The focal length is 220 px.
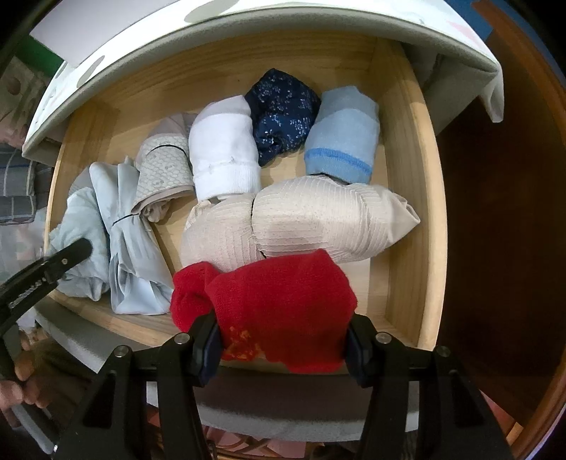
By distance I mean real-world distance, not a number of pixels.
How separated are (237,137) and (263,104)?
57 mm

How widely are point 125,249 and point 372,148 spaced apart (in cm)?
24.9

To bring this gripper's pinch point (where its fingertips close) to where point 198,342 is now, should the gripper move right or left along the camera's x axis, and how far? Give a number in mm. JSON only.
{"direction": "left", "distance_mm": 32}

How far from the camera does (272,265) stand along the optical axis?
9.3 centimetres

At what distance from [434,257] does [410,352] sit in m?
0.069

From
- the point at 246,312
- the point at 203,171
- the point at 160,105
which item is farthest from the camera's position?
the point at 160,105

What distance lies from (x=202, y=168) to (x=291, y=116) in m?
0.089

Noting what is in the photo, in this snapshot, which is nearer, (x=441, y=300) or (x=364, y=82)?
(x=441, y=300)

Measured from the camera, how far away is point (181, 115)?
202 millimetres

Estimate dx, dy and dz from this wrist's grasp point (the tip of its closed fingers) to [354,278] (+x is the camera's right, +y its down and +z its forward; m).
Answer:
(0.066, 0.001, 0.055)

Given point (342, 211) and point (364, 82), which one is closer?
point (342, 211)

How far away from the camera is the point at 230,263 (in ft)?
0.406

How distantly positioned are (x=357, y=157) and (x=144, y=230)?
220 mm

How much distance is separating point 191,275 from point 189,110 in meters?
0.214

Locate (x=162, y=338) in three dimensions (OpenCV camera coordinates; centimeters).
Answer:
(-10.3, 8.7, 15.2)

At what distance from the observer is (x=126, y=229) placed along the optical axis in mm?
187

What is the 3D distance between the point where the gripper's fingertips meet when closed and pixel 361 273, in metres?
0.090

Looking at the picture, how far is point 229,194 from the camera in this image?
15.7 centimetres

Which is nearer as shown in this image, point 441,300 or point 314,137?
point 441,300

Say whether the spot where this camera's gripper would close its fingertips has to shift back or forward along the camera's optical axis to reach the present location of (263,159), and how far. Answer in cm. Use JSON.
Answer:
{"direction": "forward", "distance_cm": 6.2}

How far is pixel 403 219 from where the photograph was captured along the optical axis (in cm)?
11.9

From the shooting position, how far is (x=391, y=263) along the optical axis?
17.5 cm

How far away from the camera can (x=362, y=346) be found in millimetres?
68

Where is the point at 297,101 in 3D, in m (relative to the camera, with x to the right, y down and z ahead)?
(0.015, -0.124, 0.168)

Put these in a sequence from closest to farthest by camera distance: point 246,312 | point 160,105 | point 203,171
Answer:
1. point 246,312
2. point 203,171
3. point 160,105

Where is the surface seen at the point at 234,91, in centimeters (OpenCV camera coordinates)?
(-5.4, -17.1, 20.6)

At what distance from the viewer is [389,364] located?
57 millimetres
